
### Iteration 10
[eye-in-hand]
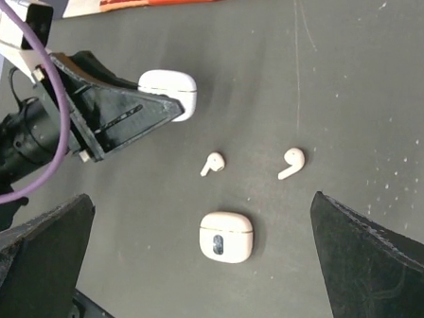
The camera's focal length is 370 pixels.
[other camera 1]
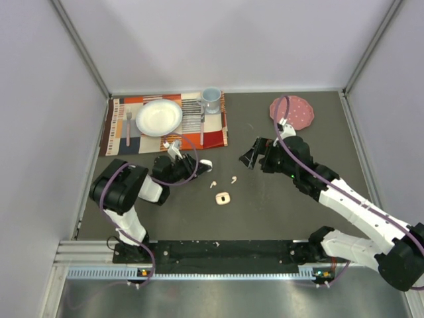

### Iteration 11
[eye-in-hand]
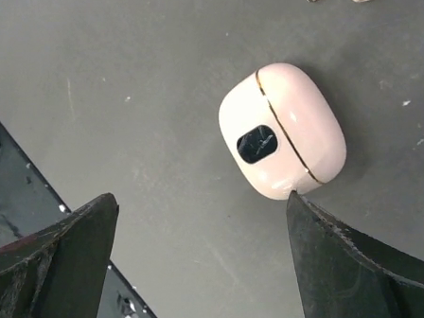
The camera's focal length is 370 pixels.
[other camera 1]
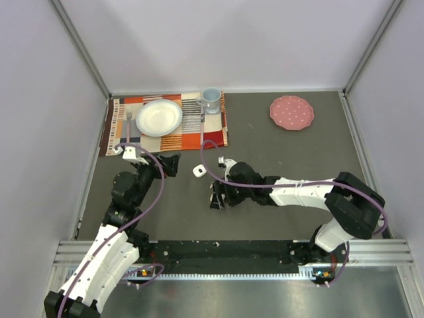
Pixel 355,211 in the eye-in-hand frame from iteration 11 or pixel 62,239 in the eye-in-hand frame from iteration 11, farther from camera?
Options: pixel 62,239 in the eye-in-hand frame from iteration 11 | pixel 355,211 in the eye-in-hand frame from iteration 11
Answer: pixel 355,211 in the eye-in-hand frame from iteration 11
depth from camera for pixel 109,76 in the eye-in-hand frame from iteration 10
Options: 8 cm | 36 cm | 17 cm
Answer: 36 cm
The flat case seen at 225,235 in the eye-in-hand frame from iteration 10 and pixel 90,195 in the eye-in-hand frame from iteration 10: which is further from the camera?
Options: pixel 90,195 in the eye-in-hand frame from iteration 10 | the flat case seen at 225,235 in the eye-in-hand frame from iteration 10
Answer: pixel 90,195 in the eye-in-hand frame from iteration 10
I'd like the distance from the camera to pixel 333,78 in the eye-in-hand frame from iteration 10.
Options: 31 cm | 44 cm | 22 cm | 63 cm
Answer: 31 cm
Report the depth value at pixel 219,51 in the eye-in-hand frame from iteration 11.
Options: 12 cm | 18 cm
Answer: 18 cm
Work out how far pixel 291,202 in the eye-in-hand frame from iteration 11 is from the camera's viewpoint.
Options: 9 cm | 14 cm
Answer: 14 cm
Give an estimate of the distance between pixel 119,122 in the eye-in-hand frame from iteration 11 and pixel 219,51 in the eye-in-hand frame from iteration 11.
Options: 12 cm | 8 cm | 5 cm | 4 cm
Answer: 8 cm
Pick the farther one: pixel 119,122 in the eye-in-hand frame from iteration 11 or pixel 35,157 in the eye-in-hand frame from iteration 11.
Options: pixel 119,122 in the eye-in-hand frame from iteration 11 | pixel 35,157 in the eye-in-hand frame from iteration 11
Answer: pixel 35,157 in the eye-in-hand frame from iteration 11
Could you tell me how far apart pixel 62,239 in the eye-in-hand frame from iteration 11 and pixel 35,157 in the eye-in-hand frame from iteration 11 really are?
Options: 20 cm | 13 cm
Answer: 20 cm
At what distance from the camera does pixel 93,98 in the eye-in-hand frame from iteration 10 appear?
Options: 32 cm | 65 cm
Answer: 32 cm
